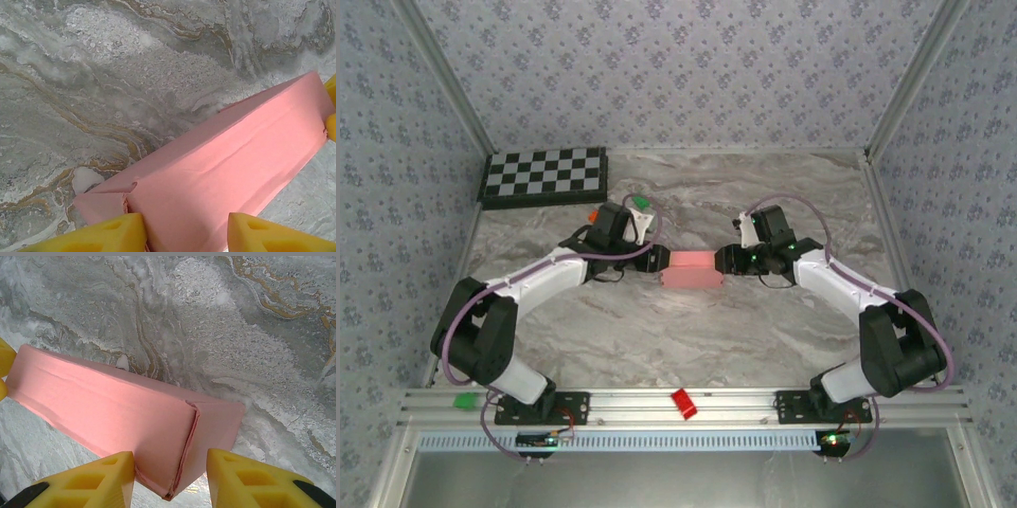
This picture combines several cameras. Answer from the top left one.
Operator: gap between jaw tips and the box at x=228, y=170? (Unit: centimetres) Just the number.
Robot: 3.4
